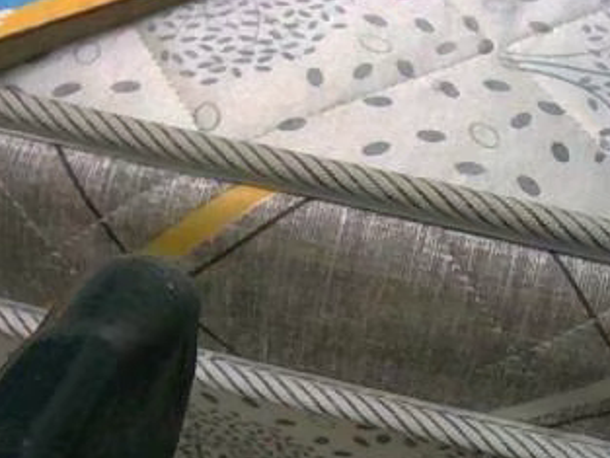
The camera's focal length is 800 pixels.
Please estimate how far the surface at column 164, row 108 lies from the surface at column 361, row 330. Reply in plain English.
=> Roughly 93 millimetres.
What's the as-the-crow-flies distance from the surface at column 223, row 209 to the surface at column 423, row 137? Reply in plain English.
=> 66 millimetres
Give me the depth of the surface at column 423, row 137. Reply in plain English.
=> That's 247 millimetres.
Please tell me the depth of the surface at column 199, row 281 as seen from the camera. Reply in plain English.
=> 251 millimetres from the camera.
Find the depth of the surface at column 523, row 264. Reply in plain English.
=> 222 millimetres, roughly.
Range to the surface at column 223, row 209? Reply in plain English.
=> Close to 240 millimetres.
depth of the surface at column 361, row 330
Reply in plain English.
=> The depth is 242 millimetres.
